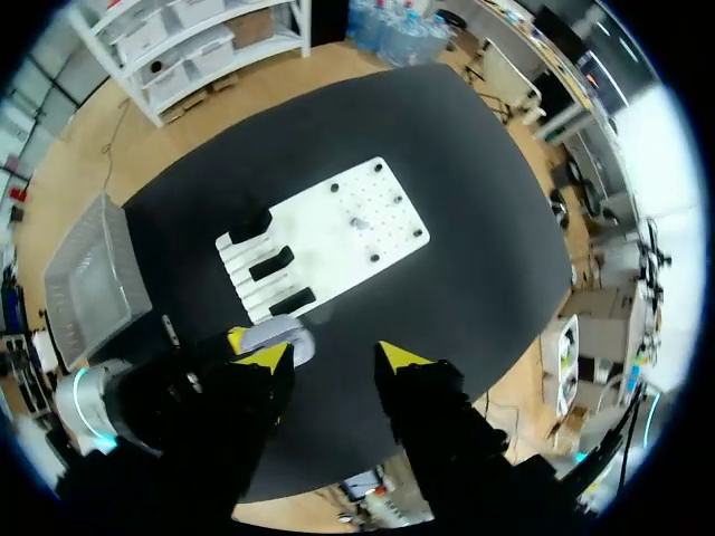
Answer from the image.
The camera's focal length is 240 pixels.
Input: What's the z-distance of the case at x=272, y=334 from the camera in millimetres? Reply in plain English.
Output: The case at x=272, y=334 has a depth from the camera of 152 mm.
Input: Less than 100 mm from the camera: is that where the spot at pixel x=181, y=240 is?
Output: no
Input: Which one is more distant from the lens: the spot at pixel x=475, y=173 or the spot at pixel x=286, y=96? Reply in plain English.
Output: In terms of distance to the camera, between the spot at pixel x=475, y=173 and the spot at pixel x=286, y=96 the larger belongs to the spot at pixel x=286, y=96.
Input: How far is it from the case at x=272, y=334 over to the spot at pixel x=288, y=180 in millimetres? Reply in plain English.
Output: The estimated distance from the spot at pixel x=288, y=180 to the case at x=272, y=334 is 264 mm.
